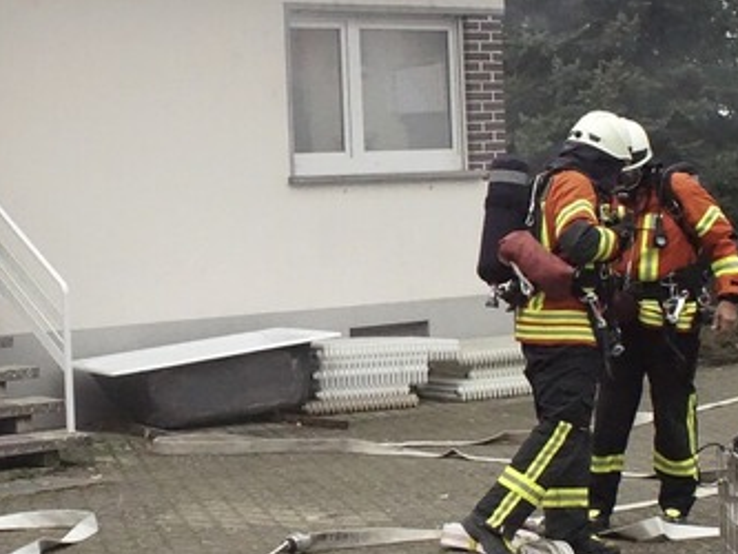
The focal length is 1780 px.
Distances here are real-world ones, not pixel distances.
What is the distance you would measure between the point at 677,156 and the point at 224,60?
554 inches

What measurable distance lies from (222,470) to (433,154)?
448 cm

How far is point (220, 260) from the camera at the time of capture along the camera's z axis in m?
12.7

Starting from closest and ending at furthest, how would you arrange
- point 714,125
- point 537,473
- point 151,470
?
1. point 537,473
2. point 151,470
3. point 714,125

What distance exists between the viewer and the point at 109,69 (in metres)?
12.2

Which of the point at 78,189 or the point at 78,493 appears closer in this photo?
the point at 78,493

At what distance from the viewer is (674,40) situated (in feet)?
83.7

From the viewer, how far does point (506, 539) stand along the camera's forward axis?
7.09 meters

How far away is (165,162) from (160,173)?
86mm

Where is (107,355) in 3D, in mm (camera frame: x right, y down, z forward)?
(-1771, 533, 11964)

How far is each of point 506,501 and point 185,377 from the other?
15.2ft

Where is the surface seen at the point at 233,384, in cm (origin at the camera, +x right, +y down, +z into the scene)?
(-88, 70, 1154)

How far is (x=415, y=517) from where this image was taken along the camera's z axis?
858cm

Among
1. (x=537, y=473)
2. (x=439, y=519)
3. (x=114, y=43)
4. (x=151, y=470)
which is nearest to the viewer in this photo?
(x=537, y=473)

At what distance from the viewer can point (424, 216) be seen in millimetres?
13683

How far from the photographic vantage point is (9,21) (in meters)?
11.7

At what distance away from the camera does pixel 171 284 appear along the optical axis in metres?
12.5

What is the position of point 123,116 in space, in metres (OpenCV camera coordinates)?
(-1.70, -1.11, 12.22)

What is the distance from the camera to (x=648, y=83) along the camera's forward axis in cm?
2457

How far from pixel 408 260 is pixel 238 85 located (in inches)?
76.7

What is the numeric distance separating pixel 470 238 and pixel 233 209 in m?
2.13

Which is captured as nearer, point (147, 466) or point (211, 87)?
point (147, 466)

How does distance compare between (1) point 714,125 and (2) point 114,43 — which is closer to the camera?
(2) point 114,43
